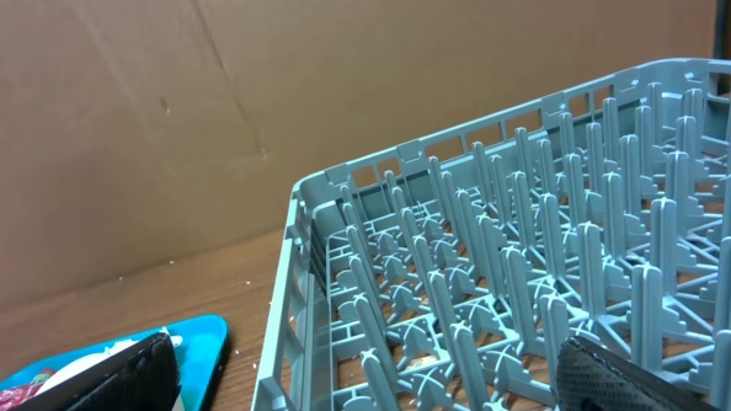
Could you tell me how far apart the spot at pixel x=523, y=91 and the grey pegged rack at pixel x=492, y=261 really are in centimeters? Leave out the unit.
34.6

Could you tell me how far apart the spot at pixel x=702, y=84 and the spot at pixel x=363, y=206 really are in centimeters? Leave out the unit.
40.6

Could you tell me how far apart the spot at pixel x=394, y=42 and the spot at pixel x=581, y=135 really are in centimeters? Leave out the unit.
27.0

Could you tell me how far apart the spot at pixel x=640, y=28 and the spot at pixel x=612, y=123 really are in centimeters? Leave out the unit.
19.1

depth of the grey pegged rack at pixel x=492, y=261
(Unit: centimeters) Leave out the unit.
32.1

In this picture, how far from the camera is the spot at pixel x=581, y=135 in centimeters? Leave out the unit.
50.0

